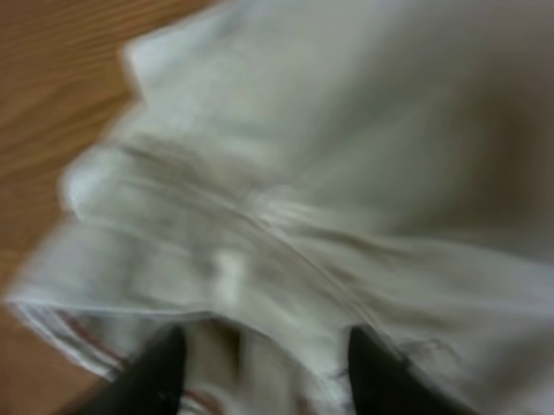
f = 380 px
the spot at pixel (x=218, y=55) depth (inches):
7.5
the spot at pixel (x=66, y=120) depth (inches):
9.6
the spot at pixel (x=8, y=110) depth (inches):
10.3
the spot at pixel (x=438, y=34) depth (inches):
6.1
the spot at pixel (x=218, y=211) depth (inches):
8.4
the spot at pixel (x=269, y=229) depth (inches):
7.9
